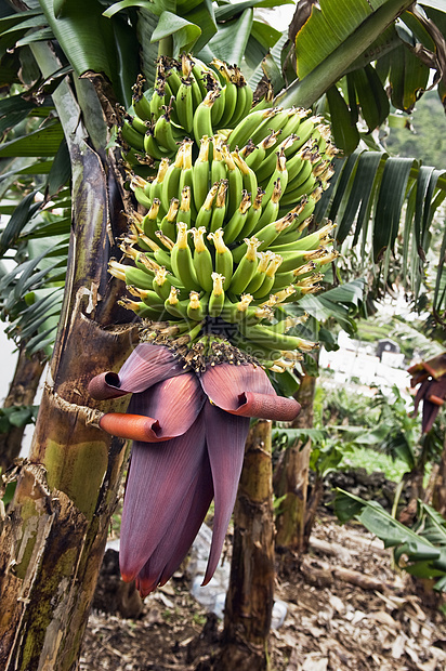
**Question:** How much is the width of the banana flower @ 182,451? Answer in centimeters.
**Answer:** It measures about 20.6 cm.

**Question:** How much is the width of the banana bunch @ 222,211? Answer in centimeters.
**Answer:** It measures about 32.6 cm.

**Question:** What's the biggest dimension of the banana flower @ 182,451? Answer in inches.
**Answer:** I'd put the banana flower @ 182,451 at 13.0 in.

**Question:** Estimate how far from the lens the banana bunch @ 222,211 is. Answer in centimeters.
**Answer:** Roughly 88.9 cm from the viewpoint.

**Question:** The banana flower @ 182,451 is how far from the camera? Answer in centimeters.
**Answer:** Roughly 81.3 cm.

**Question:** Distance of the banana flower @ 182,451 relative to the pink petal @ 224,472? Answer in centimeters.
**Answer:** It comes to 6.6 cm.

